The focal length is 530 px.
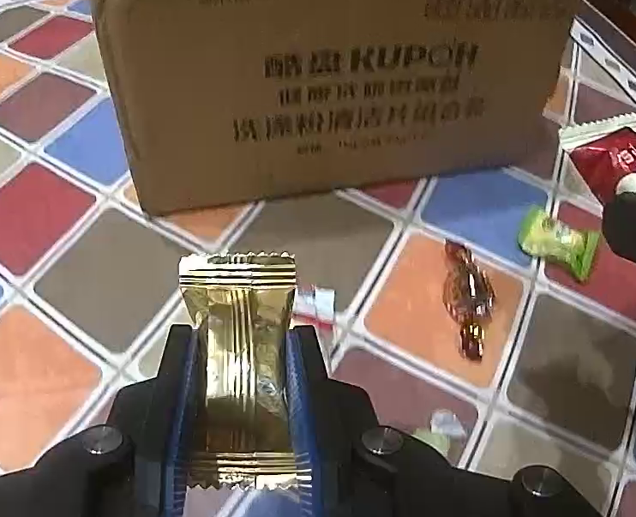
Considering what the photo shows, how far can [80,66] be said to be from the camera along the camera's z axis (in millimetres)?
363

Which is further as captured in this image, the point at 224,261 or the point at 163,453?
the point at 224,261

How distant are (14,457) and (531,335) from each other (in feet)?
0.81

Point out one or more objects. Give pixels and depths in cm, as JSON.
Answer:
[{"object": "gold packet", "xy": [243, 355], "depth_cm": 11.9}, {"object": "cardboard box", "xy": [333, 29], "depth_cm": 20.4}]

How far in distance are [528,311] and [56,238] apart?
9.97 inches

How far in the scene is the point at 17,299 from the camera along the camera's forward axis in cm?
23.9

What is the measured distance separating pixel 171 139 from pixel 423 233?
14.0cm

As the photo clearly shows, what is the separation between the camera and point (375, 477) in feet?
0.26

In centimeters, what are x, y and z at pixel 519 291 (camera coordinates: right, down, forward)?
(10.6, 1.8, 26.2)

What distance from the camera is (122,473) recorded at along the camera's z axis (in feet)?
0.24

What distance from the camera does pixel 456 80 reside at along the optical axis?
24.3cm

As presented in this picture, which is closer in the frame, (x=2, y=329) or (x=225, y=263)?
(x=225, y=263)

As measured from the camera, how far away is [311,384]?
0.325 feet

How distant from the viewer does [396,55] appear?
22.2 cm

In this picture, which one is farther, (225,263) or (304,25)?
(304,25)

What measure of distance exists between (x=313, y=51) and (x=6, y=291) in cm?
19.5

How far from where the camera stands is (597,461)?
0.21 meters

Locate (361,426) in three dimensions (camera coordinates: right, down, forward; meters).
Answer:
(0.008, 0.029, 0.089)
